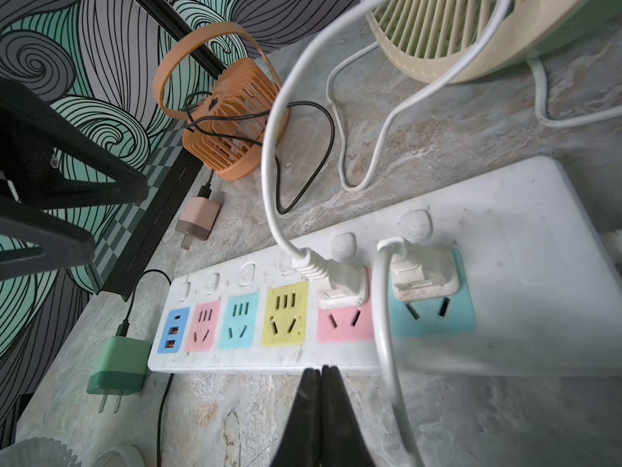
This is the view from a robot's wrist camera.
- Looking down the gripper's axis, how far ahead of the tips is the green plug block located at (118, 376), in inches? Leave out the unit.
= 4.3
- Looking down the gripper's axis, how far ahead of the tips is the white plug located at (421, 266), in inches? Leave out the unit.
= 0.9
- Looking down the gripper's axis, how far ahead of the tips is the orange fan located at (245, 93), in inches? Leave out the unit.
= 10.1
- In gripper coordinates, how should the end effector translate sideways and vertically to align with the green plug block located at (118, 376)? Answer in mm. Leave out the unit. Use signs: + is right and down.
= [-200, 153]
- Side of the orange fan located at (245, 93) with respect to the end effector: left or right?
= left
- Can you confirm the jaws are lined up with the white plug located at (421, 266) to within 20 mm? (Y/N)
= N
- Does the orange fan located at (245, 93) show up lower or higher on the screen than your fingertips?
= higher
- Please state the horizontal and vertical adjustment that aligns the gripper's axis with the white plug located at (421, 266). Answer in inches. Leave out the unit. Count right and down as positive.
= [1.6, -1.2]
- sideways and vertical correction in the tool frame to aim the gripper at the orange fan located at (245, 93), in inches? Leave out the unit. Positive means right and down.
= [-3.1, -3.4]
